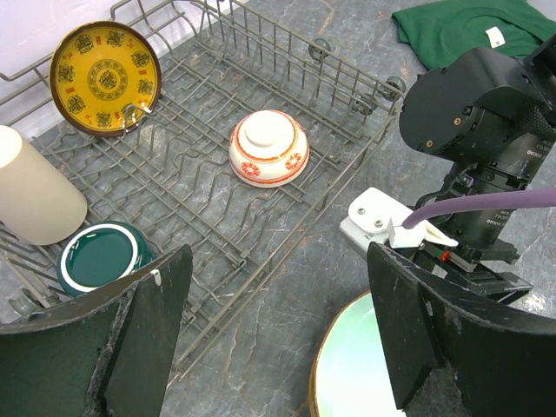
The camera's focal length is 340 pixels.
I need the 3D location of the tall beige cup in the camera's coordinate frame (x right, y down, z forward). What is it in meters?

(-0.262, -0.014, 0.352)

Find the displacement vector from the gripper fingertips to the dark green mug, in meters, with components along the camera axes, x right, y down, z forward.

(-0.171, 0.026, 0.175)

